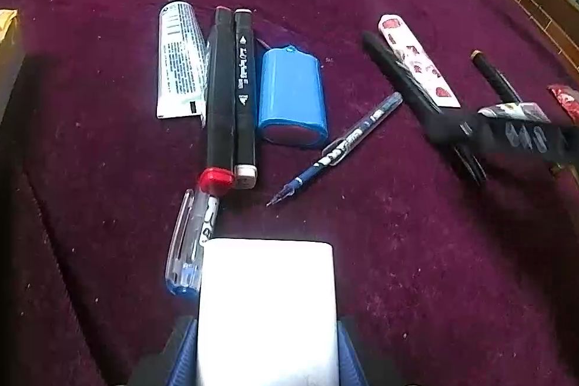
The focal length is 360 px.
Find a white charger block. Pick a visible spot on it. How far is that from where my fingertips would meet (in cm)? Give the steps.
Where the fingertips would meet: pixel (266, 324), depth ≈ 13.1 cm
White charger block: pixel (268, 349), depth ≈ 10.1 cm
Forward = object depth - fingertip depth = 10.1 - 13.1 = -3.0 cm
Right of the fingertips ≈ 0.1 cm
Down from the fingertips ≈ 0.0 cm
Straight-line distance = sqrt(forward^2 + right^2 + down^2) = sqrt((-3.0)^2 + 0.1^2 + 0.0^2) = 3.0 cm
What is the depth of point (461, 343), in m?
0.149
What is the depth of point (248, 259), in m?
0.116
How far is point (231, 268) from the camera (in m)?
0.114
